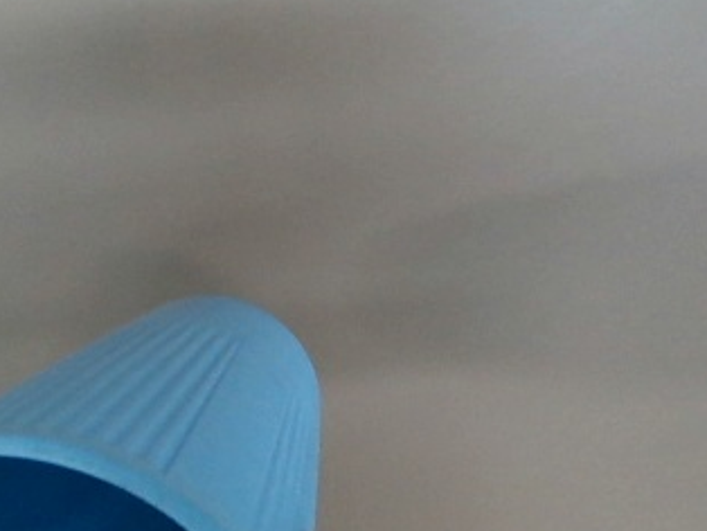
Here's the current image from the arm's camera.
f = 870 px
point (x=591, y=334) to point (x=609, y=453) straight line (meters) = 0.050
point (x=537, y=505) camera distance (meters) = 0.336
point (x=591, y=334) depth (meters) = 0.313
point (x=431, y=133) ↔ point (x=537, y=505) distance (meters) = 0.150
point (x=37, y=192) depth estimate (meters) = 0.307
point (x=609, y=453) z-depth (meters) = 0.327
